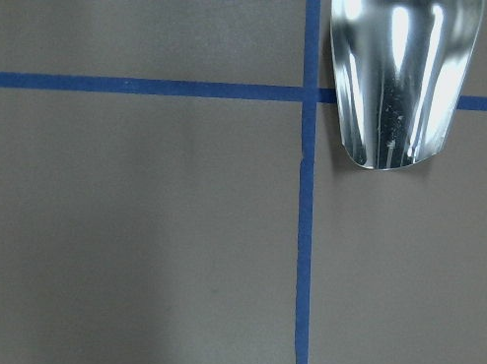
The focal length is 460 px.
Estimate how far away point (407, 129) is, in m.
0.301
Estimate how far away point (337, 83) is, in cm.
30.2
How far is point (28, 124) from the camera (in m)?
0.298
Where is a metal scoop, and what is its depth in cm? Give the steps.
Position in the image: (402, 92)
Edges: (336, 84), (461, 84)
Apparent span = 461 - 336 = 125 px
Real span ≈ 8.1 cm
Depth = focal length · real span / apparent span = 460 · 8.1 / 125 = 29.8 cm
